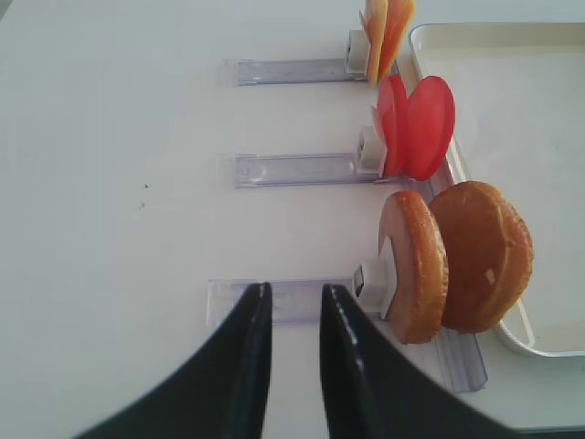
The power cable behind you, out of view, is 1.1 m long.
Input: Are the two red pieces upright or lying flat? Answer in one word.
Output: Upright
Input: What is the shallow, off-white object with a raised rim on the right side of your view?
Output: It is a tray.
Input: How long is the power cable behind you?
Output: 1.1 m
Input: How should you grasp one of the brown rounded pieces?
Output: Gently, by its opposite sides
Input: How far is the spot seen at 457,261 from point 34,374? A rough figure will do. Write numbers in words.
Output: Eleven inches
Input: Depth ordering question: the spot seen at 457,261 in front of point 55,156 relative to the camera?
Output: Yes
